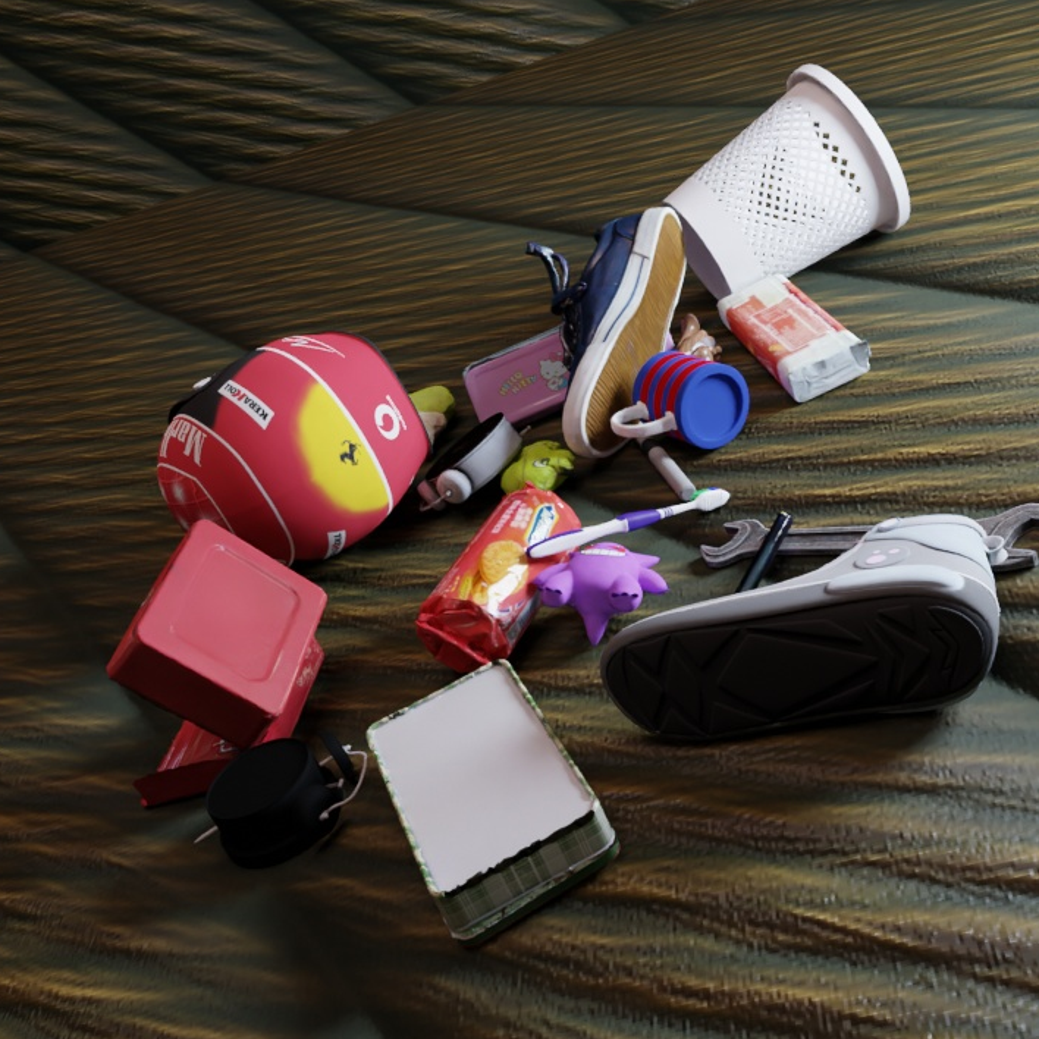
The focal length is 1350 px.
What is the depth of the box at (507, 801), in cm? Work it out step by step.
Edges: (433, 692), (544, 902)
True size ≈ 15.3 cm
Size in pixels = √((544 - 433)² + (902 - 692)²) = 238 px
Depth = focal length · true size / size in pixels = 1350 · 15.3 / 238 = 86.8 cm
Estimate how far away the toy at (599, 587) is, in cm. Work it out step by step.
Edges: (532, 581), (667, 589)
True size ≈ 10.2 cm
Size in pixels = √((667 - 532)² + (589 - 581)²) = 135 px
Depth = focal length · true size / size in pixels = 1350 · 10.2 / 135 = 102.0 cm
